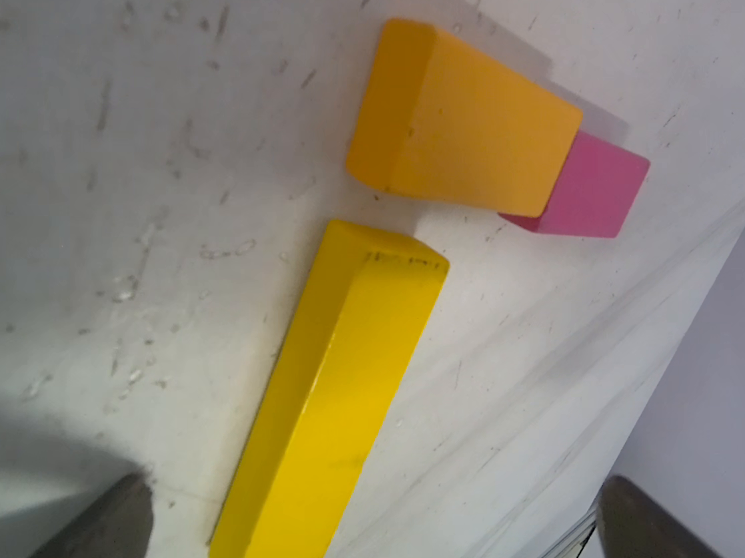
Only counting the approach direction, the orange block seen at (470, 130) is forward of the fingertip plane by 3 centimetres.
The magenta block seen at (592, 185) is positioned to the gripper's right.
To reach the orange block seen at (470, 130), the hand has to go right.
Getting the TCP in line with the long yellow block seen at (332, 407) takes 1 centimetre left and 1 centimetre up.
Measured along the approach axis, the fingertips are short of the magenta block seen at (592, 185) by 7 centimetres.
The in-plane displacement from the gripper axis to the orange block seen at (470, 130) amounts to 2 centimetres to the right and 7 centimetres up.
